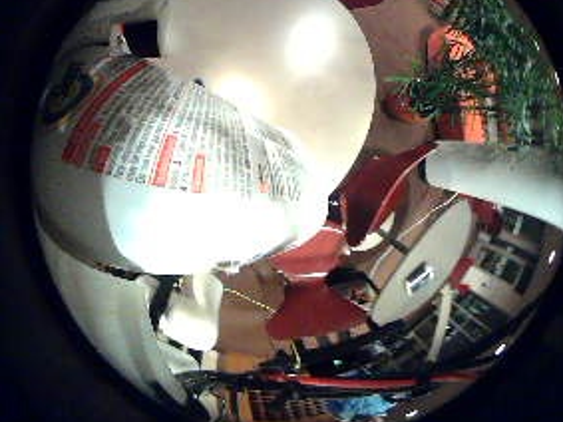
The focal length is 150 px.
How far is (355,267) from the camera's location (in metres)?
1.712

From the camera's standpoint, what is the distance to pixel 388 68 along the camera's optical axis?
2.613ft

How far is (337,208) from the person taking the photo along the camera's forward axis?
1.269 m

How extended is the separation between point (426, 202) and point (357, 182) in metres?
1.836

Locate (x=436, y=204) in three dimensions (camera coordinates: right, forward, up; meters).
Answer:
(2.240, 1.509, -0.076)

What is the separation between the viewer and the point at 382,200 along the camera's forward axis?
1.289 ft

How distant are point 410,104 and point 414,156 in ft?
2.561

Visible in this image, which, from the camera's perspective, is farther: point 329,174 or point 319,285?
point 319,285

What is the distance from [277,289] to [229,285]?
470 mm

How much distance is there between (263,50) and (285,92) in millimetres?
131

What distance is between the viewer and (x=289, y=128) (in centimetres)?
30.5

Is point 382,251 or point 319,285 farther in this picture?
point 382,251

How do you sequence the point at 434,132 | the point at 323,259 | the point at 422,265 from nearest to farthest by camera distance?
the point at 422,265 < the point at 323,259 < the point at 434,132

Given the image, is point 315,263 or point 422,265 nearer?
point 422,265

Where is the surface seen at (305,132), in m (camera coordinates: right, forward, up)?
(0.053, 0.310, 0.180)

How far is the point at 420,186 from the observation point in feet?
4.471

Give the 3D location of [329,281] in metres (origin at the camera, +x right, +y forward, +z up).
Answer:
(0.445, 1.436, -0.726)

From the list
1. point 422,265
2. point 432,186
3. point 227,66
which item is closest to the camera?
point 227,66

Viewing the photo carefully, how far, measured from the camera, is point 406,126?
1.039m

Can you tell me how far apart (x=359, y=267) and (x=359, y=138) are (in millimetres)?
1835

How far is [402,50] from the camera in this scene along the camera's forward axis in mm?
669

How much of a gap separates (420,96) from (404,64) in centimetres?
99.3

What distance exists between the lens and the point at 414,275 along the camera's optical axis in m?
0.562
